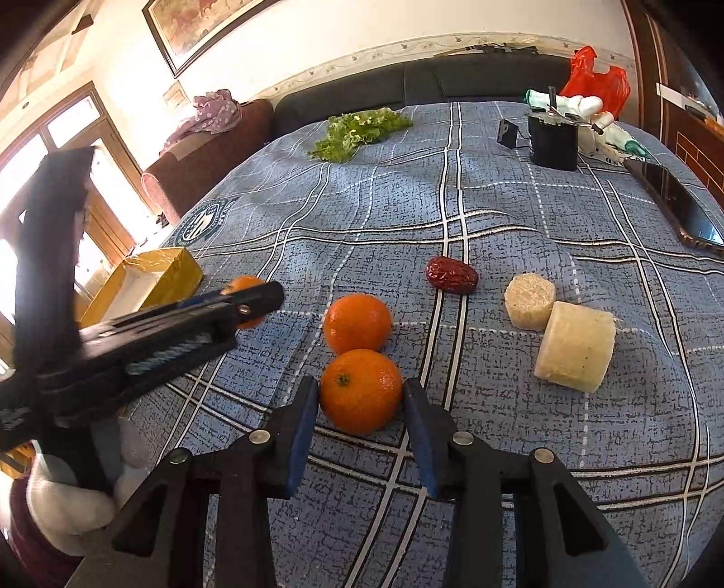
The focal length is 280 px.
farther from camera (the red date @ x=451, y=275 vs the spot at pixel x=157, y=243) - The spot at pixel x=157, y=243
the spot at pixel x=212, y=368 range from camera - 18 cm
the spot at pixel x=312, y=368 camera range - 15 cm
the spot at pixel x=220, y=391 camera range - 17 cm
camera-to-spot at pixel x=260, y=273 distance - 23 cm
